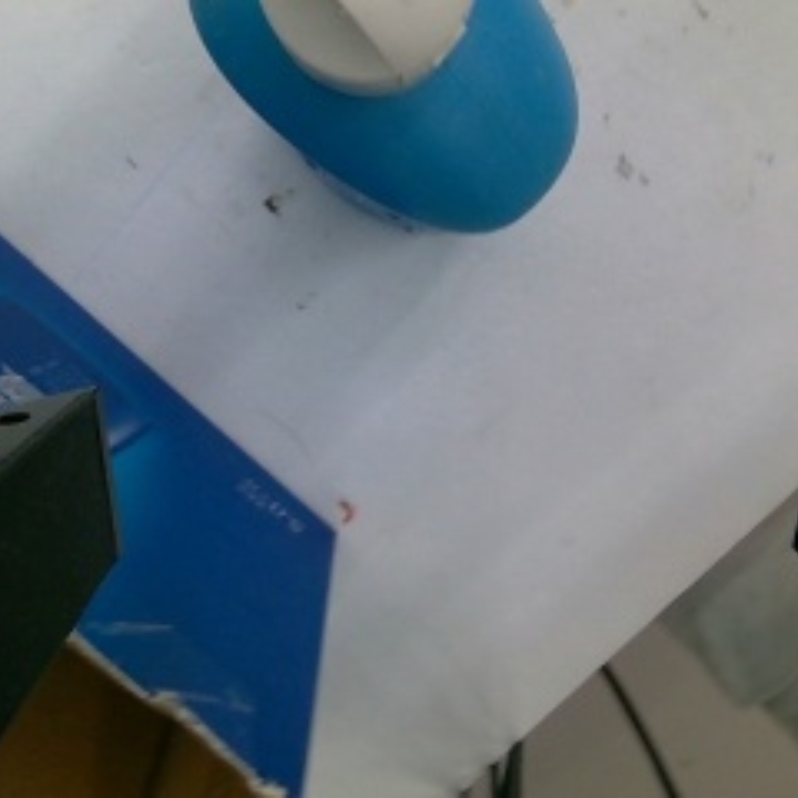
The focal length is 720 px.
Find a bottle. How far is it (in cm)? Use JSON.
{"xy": [403, 101], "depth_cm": 12.1}
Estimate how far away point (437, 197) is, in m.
0.141
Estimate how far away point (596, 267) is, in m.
0.301
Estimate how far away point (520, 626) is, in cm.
33.9
